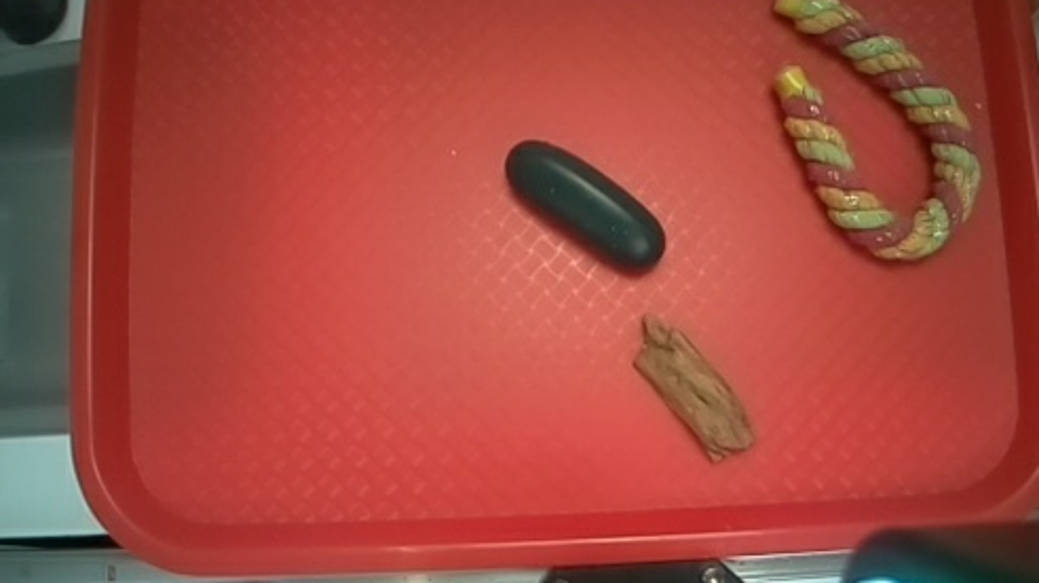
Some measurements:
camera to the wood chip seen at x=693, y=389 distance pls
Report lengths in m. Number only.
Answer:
0.277
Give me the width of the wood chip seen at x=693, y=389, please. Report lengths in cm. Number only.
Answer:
2.3
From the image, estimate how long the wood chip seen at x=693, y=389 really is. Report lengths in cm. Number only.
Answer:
6.4
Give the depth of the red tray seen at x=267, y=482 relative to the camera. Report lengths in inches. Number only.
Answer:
11.1
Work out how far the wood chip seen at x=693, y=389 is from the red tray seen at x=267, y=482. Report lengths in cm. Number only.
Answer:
17.8
